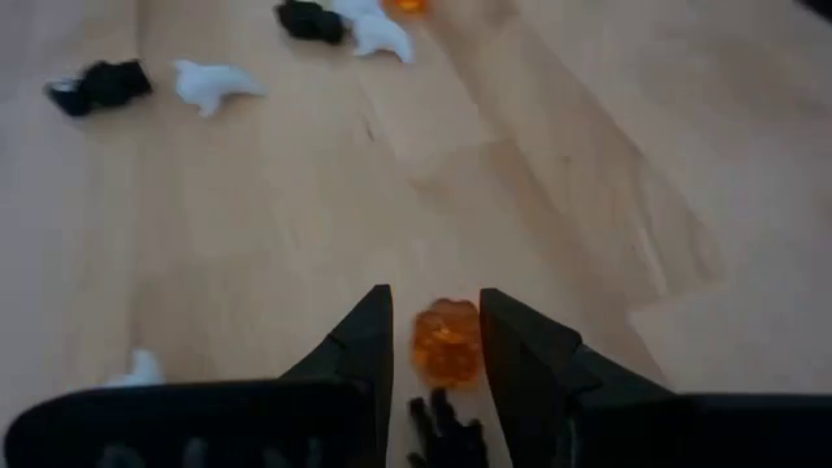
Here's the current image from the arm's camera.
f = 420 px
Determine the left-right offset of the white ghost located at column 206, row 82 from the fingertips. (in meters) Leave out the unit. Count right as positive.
-0.097
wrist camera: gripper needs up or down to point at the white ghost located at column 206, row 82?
up
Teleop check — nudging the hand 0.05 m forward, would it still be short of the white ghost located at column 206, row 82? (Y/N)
Y
